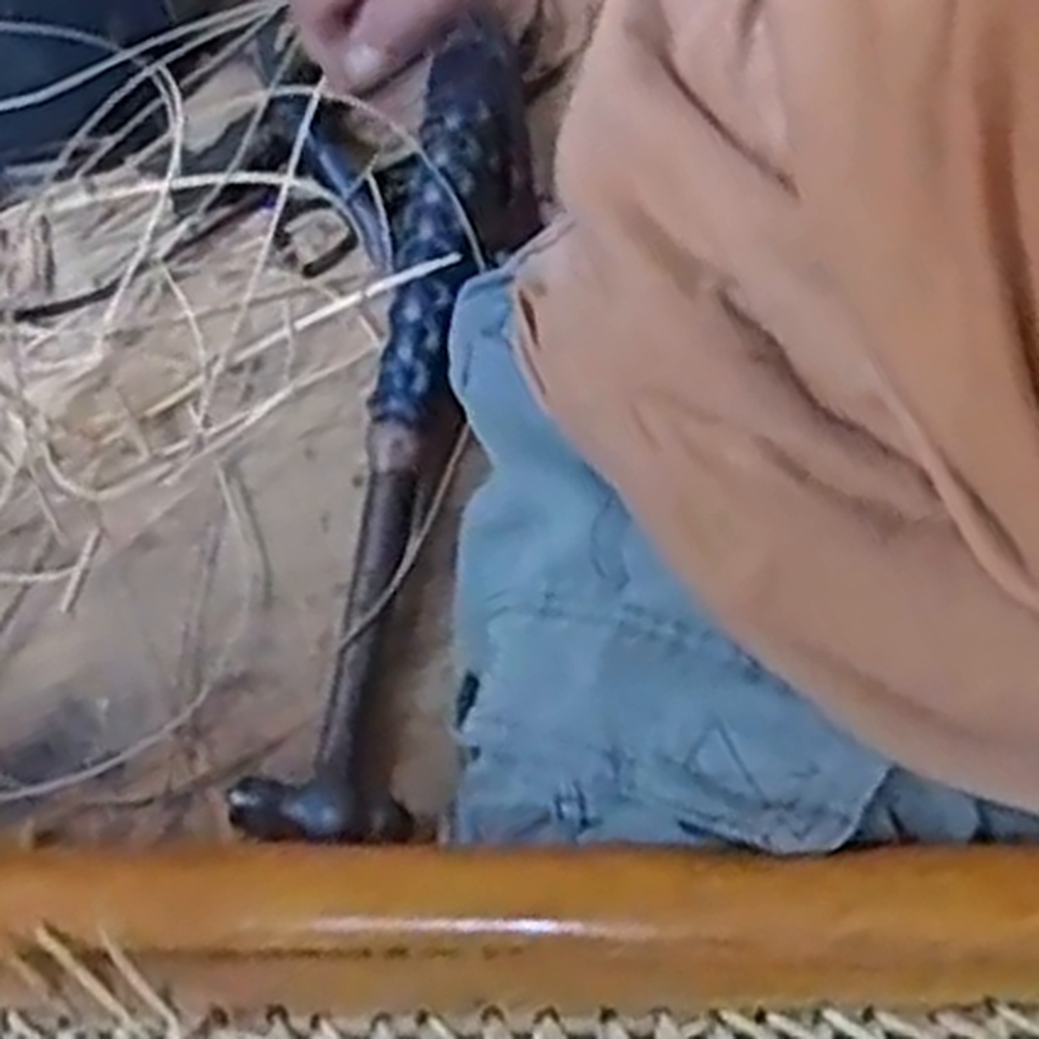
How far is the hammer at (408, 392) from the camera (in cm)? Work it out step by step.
Edges: (489, 15), (312, 844)
Real size across the line of sight: about 29.2 cm
Size in the image = sqrt((489 - 312)^2 + (844 - 15)^2) = 848 px
Focal length: about 1480 px
Distance from the camera = focal length * real size / size in the image = 1480 * 29.2 / 848 = 51.0 cm
